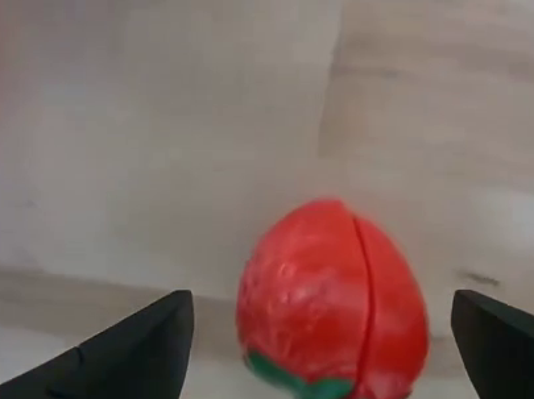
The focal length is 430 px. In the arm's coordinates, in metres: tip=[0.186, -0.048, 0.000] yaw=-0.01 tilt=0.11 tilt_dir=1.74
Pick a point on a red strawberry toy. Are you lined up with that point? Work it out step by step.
Red strawberry toy: at (334, 316)
Spot straight below the gripper: (336, 309)
Error right in the picture ≈ -0.002 m
Error up in the picture ≈ 0.009 m
Picture right, in the arm's axes = (cos(yaw), sin(yaw)) = (cos(-0.01), sin(-0.01)) = (1.000, -0.010)
Picture up, in the arm's axes = (-sin(yaw), cos(yaw)) = (0.010, 1.000)
Move = error right × picture right + error up × picture up = -0.002 × (1.000, -0.010) + 0.009 × (0.010, 1.000) = (-0.002, 0.009) m
Target = tip + move = (0.186, -0.048) + (-0.002, 0.009) = (0.184, -0.039) m
Distance to move = √((-0.002)² + 0.009²) = 0.009 m
Lined up (within 0.02 m)? 0.009 < 0.02, so yes
